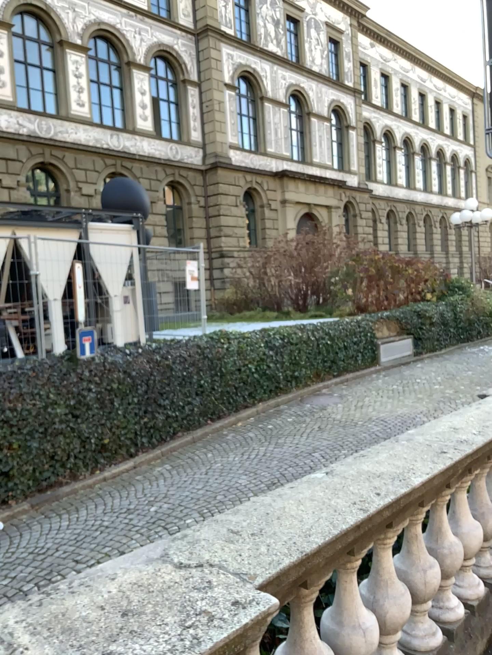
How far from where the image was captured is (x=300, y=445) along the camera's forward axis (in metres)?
2.18

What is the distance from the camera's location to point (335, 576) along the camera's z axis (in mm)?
1802

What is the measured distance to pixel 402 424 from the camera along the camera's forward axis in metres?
2.49

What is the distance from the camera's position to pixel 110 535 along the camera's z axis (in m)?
1.43

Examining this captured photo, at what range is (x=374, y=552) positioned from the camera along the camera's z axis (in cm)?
195

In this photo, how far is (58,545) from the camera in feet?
4.56

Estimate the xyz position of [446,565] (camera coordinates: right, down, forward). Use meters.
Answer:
(0.90, 1.10, 2.45)

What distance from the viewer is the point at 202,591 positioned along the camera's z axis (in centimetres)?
113

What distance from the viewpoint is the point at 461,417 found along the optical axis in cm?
257

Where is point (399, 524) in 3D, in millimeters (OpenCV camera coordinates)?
(539, 712, 1910)

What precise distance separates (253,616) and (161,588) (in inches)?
7.9

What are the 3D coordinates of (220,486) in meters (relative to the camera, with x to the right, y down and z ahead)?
(-0.08, 0.53, 1.74)

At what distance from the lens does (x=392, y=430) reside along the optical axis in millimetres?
2391

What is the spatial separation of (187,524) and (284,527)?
258mm
